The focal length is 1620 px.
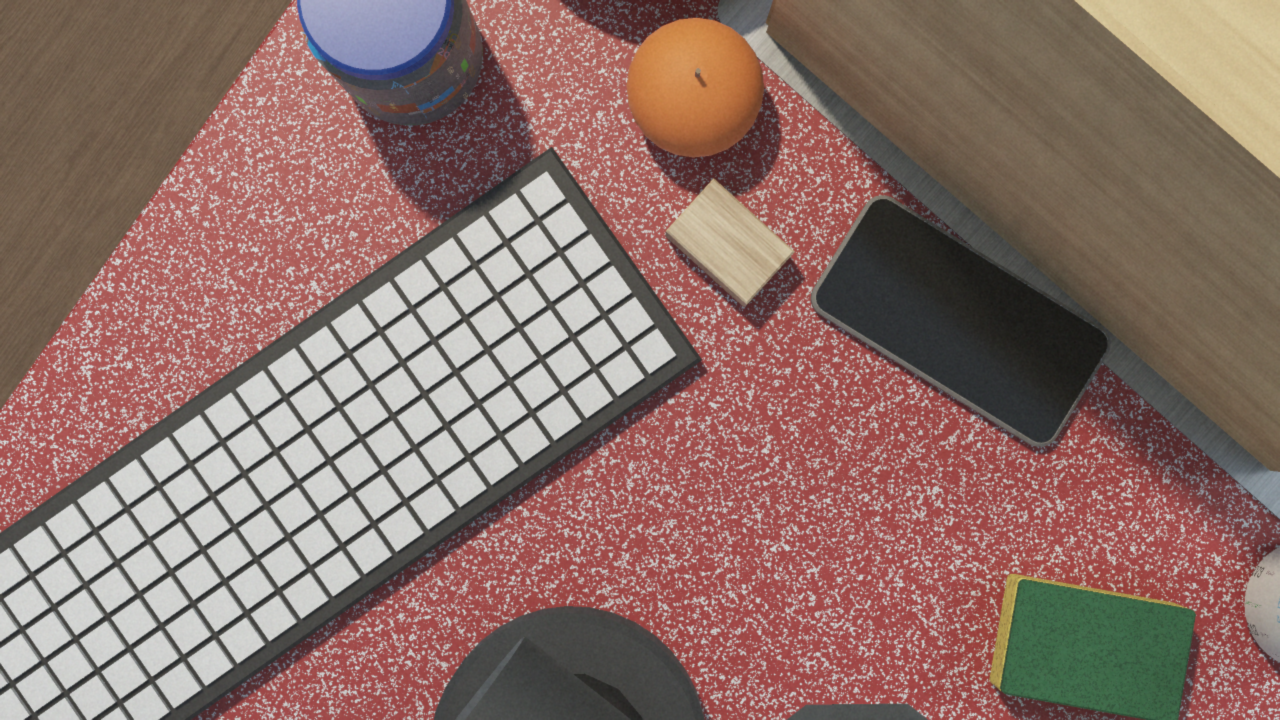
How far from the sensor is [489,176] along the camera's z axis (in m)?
0.820

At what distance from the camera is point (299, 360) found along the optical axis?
2.625 ft

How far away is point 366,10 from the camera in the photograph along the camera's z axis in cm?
70.2

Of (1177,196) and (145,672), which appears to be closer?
(1177,196)

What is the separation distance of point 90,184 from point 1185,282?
1.154 meters

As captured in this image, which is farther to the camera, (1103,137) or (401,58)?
(401,58)

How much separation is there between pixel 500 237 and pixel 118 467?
0.722 ft

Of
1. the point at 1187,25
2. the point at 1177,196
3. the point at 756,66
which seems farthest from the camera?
the point at 756,66

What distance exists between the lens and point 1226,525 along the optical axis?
0.815 meters

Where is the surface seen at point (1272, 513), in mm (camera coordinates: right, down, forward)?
(318, 77, 815)

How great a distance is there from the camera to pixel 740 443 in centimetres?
81.6

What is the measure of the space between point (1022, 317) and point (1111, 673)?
0.584ft

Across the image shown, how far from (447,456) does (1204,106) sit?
0.420 metres

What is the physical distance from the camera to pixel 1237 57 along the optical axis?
50.2 cm

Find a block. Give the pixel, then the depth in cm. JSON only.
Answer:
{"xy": [729, 242], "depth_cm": 79.3}

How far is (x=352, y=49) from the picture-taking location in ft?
2.302

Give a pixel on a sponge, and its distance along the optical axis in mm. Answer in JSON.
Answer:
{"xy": [1092, 648], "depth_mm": 783}

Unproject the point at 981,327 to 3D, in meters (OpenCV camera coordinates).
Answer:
(0.170, -0.016, 0.808)

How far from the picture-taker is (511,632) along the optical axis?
2.560 ft
